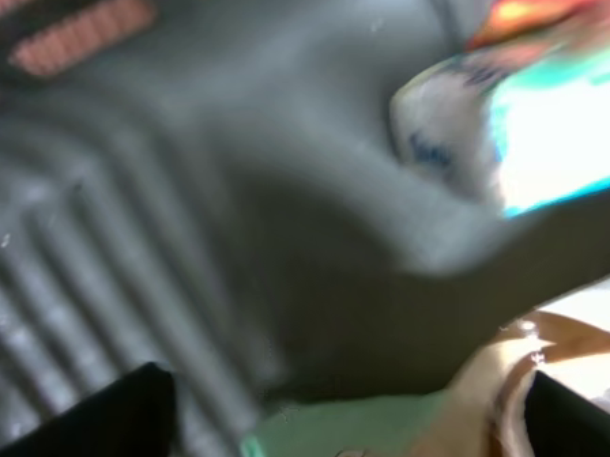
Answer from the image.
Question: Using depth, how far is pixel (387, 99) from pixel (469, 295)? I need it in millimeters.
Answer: approximately 62 millimeters

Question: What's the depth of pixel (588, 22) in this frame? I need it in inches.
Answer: approximately 3.2 inches

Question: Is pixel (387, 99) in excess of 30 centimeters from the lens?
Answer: nope

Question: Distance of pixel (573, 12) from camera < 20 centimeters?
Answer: yep

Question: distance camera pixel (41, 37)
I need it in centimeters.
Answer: approximately 8.4 centimeters

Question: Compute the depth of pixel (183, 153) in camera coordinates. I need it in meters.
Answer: approximately 0.119 meters

